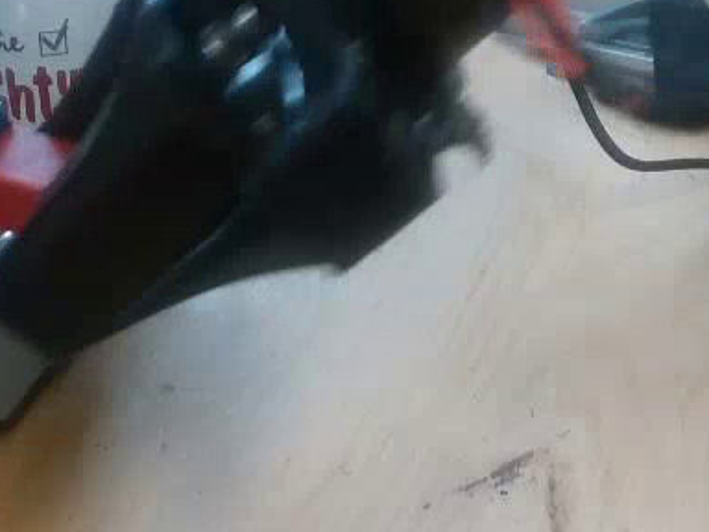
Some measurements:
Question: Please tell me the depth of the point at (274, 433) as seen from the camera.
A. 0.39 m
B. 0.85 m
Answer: A.

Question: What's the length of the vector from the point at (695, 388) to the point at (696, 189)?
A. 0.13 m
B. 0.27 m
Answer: A.

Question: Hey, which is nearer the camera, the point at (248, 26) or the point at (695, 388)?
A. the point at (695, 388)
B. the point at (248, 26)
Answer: B.

